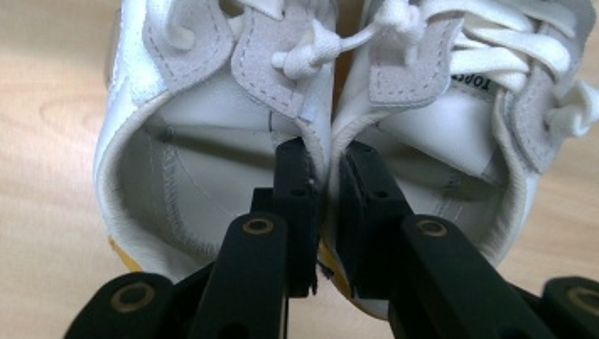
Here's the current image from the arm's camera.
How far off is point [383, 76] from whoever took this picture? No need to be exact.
9 cm

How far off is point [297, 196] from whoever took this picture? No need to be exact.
8 cm

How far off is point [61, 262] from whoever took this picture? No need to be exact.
19 cm

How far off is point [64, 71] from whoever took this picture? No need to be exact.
17 cm

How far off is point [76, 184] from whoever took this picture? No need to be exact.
18 cm

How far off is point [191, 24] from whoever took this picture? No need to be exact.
9 cm

